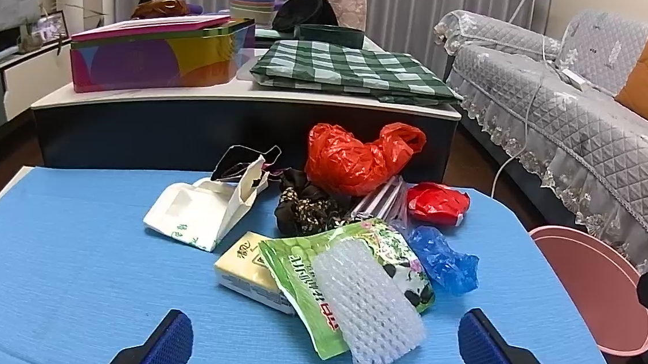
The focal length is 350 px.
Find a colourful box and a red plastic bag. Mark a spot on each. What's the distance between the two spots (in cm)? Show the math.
Colourful box: at (149, 59), depth: about 37.6 cm
Red plastic bag: at (347, 165), depth: about 33.2 cm
Offset in the image plane: about 28.6 cm
Depth offset = 37.6 - 33.2 = 4.4 cm
Distance = sqrt(offset in the image plane^2 + depth offset^2) = sqrt(28.6^2 + 4.4^2) = 28.9 cm
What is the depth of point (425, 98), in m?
0.40
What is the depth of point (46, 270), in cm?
25.7
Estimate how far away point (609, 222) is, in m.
0.63
